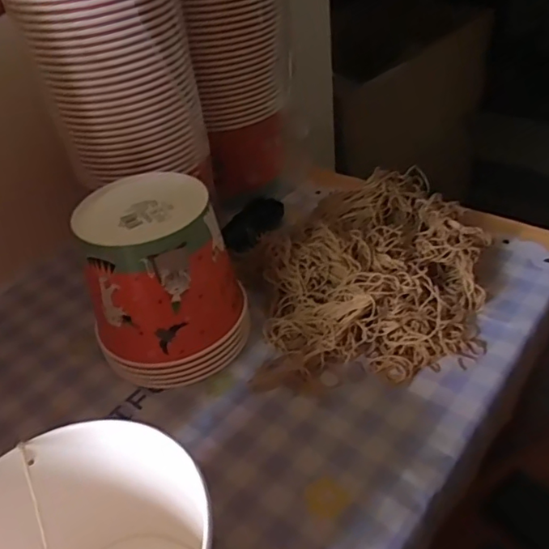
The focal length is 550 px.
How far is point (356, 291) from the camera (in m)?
0.586
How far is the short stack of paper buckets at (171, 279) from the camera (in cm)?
55.0
